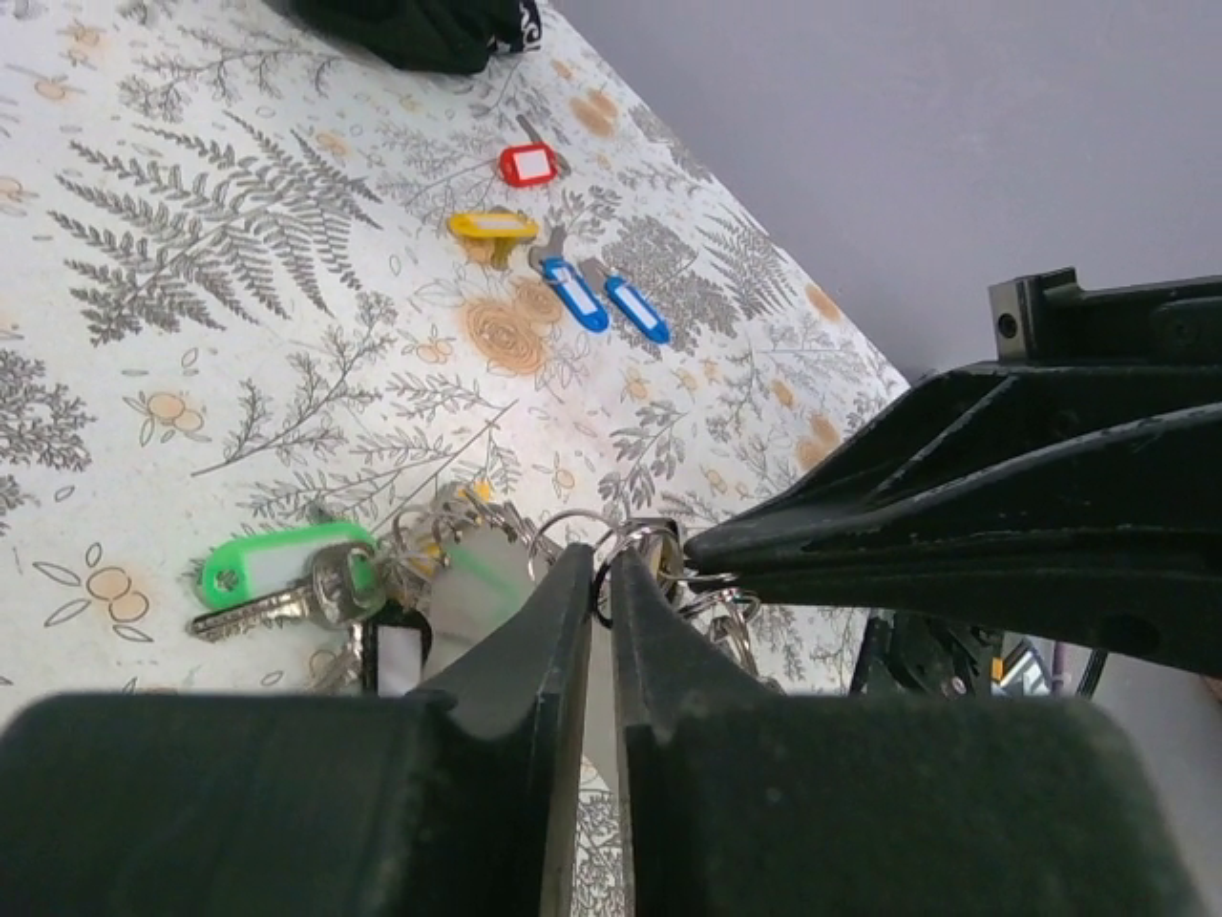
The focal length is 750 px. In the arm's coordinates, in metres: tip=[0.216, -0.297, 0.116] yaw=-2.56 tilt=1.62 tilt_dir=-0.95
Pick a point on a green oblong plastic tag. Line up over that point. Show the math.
Green oblong plastic tag: pixel (252, 568)
Spot straight below the gripper: (385, 736)
Gap right in the image ≈ -0.050 m
Gap up in the image ≈ 0.033 m
Image right, in the arm's axes = (cos(yaw), sin(yaw)) = (cos(-2.56), sin(-2.56)) = (-0.836, -0.549)
Image up, in the arm's axes = (-sin(yaw), cos(yaw)) = (0.549, -0.836)
Move = gap right × image right + gap up × image up = -0.050 × (-0.836, -0.549) + 0.033 × (0.549, -0.836) = (0.060, 0.000) m
Target = tip + move = (0.216, -0.297) + (0.060, 0.000) = (0.276, -0.297) m
Distance to move = √(0.060² + 0.000²) = 0.060 m
Lined up to begin with (within 0.02 m)? 0.060 ≥ 0.02, so no
